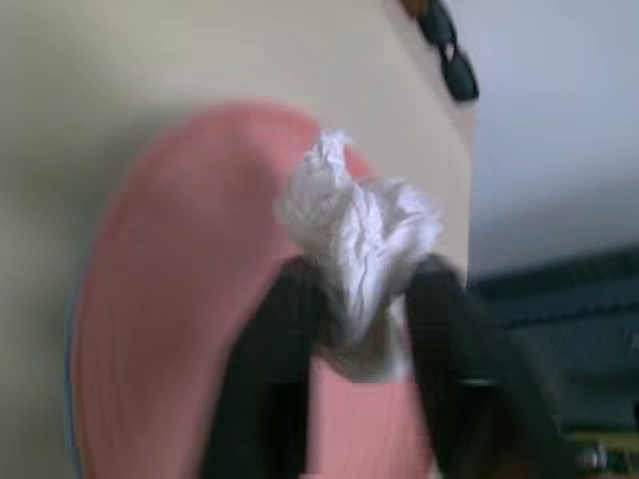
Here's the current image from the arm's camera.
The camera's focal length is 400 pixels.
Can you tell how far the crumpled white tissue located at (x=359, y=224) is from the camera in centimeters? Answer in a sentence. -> In camera coordinates, the crumpled white tissue located at (x=359, y=224) has a depth of 8.4 cm.
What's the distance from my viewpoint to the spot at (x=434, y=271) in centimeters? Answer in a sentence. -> The range from the camera to the spot at (x=434, y=271) is 7.8 cm.
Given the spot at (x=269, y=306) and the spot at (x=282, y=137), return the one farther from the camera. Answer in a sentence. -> In terms of distance to the camera, between the spot at (x=269, y=306) and the spot at (x=282, y=137) the larger belongs to the spot at (x=282, y=137).
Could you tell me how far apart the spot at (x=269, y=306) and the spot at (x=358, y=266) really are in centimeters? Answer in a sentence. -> The actual distance between the spot at (x=269, y=306) and the spot at (x=358, y=266) is close to 2.0 cm.
